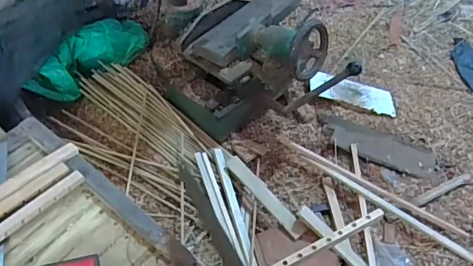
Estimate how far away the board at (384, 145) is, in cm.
104.9
